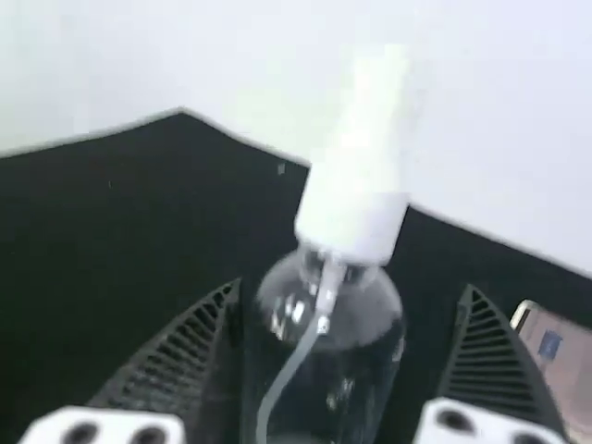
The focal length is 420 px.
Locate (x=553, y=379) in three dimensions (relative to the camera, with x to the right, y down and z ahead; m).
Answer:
(0.120, 0.074, 0.192)

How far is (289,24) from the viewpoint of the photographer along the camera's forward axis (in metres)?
0.387

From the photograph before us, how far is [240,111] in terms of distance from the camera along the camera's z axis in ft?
1.519

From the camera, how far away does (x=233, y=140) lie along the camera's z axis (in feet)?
1.334

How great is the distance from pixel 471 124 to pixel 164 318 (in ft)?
0.870

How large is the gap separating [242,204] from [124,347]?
0.462ft

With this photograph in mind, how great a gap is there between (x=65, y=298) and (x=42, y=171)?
0.496 ft

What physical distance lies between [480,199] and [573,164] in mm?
68

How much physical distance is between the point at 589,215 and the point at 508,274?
8.2 cm

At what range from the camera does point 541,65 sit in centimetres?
28.3

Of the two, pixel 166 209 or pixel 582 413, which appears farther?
pixel 166 209

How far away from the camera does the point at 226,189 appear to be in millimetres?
325

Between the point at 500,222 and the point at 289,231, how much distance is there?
17.7 centimetres

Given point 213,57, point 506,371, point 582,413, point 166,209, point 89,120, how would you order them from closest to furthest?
point 506,371, point 582,413, point 166,209, point 213,57, point 89,120

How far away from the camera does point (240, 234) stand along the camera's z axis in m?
0.275

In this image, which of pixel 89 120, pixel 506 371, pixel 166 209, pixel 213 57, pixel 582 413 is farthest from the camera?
pixel 89 120

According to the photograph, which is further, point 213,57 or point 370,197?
point 213,57

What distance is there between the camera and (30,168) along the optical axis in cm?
32.6

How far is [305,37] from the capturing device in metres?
0.382

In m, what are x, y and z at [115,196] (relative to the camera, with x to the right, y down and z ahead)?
(-0.124, -0.015, 0.299)

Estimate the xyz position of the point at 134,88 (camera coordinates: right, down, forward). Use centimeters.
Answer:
(-21.0, -17.4, 56.7)

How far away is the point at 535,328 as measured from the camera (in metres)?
0.219

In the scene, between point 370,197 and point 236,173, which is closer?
point 370,197
